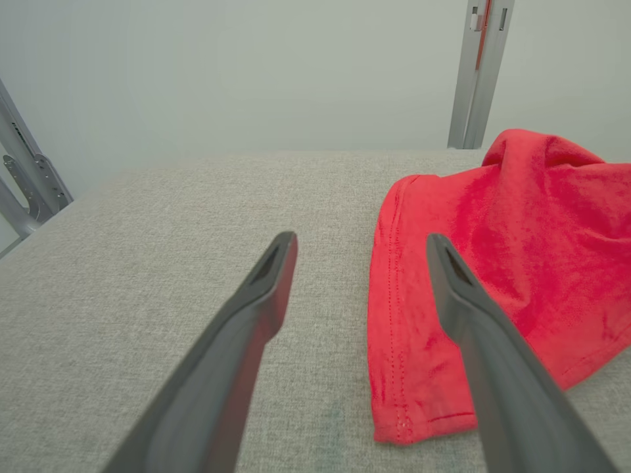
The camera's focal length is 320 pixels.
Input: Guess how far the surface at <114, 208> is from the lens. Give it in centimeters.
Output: 33.5 centimeters, roughly.
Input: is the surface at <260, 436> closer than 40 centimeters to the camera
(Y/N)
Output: Y.
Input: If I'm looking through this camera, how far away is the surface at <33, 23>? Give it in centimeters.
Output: Approximately 63.0 centimeters.
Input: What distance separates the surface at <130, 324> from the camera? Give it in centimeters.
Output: Close to 21.1 centimeters.
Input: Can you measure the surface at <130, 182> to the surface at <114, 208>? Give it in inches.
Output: Roughly 2.4 inches.
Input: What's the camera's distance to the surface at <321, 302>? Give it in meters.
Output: I'd say 0.203 meters.
